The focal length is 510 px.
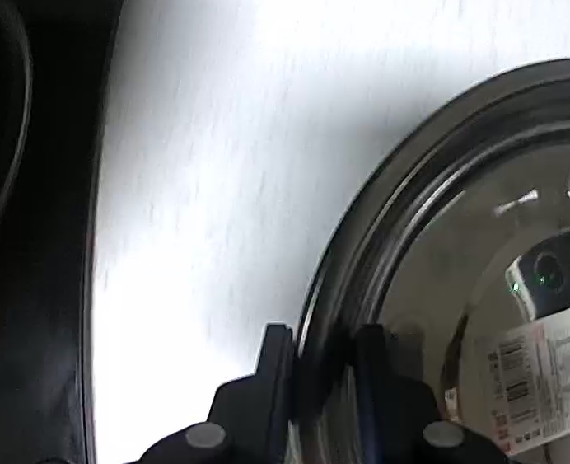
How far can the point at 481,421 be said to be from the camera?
0.435ft

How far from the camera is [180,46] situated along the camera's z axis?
0.727ft

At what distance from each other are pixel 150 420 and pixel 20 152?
13.4 cm

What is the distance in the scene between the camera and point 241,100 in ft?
0.709

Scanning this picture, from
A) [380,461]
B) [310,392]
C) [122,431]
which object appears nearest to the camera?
[380,461]

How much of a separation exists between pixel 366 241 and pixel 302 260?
8.3 cm

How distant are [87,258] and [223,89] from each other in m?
0.095

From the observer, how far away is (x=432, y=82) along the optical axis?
21.5 cm

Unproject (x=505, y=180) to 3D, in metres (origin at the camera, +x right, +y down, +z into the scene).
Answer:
(0.066, -0.015, 0.140)

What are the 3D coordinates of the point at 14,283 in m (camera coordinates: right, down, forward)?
(-0.124, 0.025, 0.208)

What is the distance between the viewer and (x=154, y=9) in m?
0.226

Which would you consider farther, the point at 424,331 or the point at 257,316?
the point at 257,316

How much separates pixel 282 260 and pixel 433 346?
0.274 ft

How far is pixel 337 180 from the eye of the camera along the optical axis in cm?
20.9

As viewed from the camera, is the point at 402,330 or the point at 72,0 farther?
the point at 72,0

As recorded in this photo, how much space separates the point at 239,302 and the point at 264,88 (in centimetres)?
9.3

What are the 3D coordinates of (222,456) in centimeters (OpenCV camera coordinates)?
(-1.1, 3.8, 7.9)

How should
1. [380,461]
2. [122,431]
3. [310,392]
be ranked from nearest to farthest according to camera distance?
[380,461] < [310,392] < [122,431]

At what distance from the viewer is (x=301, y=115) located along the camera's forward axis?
0.703ft

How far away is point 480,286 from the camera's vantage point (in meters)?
0.138

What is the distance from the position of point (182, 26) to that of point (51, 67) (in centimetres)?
6.9

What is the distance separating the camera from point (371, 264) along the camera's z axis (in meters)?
0.127

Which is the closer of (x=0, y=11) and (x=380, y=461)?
(x=380, y=461)
